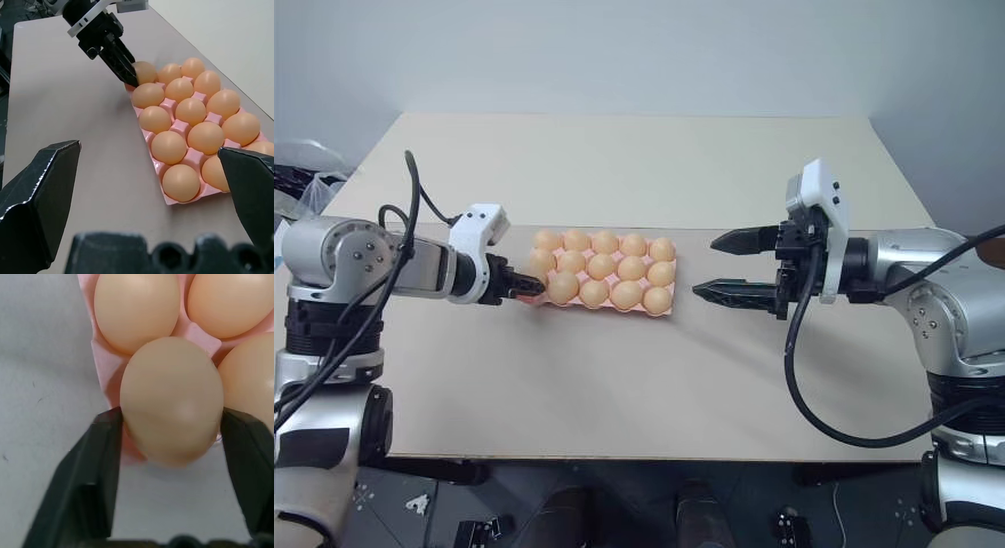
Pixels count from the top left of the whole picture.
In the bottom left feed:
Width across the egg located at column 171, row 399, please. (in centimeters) 4.0 cm.
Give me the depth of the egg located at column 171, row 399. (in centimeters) 8.2 cm.
